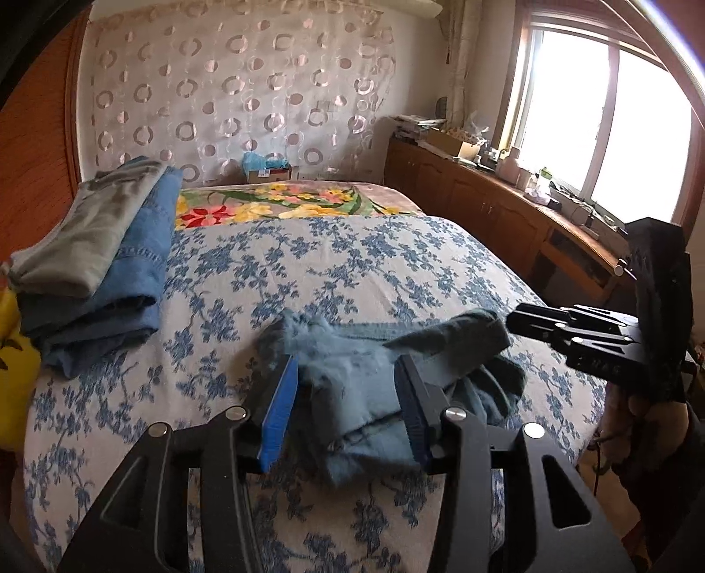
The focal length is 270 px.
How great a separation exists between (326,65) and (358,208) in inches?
48.01

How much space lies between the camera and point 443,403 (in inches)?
3.14

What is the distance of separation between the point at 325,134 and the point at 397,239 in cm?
169.4

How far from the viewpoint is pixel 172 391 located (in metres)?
0.170

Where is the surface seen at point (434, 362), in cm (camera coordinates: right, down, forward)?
(6.9, 5.2, 20.0)

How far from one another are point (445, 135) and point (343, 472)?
1.905 meters

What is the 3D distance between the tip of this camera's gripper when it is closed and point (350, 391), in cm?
3.0

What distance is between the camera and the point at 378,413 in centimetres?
14.9

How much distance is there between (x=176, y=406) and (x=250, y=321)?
10.6cm

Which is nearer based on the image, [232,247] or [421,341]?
[421,341]

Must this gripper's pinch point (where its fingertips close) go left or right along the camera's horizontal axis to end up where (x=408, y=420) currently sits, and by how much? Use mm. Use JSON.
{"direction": "right", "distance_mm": 22}

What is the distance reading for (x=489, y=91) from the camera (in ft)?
4.315

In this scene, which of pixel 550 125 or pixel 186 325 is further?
pixel 550 125

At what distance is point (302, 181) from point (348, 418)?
1.352 meters

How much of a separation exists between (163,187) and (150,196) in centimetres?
3.5

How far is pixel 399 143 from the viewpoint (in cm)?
181.8

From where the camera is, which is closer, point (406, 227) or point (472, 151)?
point (406, 227)

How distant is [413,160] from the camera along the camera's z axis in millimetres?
1749

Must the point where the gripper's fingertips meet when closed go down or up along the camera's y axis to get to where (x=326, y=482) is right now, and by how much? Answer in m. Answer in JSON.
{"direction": "down", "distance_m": 0.085}

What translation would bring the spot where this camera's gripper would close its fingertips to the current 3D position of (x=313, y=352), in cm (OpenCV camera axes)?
(-2.2, 0.5, 5.8)

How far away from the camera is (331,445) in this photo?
5.17 inches

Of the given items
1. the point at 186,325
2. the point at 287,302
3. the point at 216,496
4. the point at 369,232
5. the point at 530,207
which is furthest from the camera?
the point at 530,207

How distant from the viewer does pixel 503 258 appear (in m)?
1.287

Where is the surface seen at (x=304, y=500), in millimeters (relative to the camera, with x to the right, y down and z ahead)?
(-26, 127, 133)

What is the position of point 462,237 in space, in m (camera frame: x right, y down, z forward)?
(0.217, -0.109, 0.464)

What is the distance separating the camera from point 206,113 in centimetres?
130.3

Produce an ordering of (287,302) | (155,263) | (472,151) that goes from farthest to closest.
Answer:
1. (472,151)
2. (287,302)
3. (155,263)
